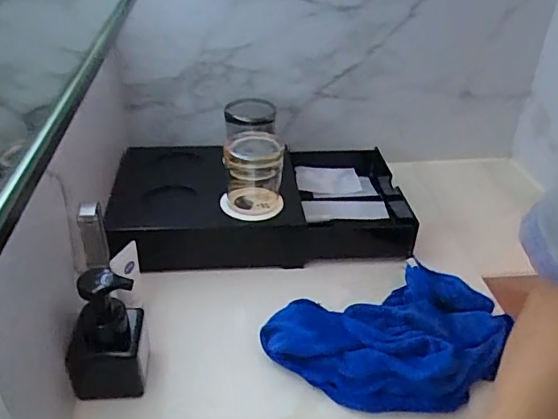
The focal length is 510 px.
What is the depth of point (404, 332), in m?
0.53
